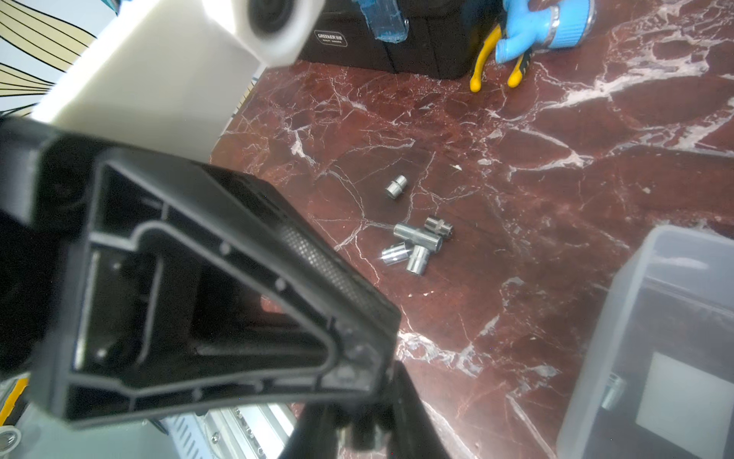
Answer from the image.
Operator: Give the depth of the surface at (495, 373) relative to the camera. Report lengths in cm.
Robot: It's 20.7 cm away.
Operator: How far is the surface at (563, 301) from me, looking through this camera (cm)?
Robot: Close to 20.3 cm.
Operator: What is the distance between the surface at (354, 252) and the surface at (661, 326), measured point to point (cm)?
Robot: Straight line: 24.8 cm.
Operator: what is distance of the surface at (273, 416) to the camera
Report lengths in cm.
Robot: The surface at (273, 416) sits about 27.6 cm away.
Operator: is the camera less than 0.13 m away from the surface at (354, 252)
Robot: No
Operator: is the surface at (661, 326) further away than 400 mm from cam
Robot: No
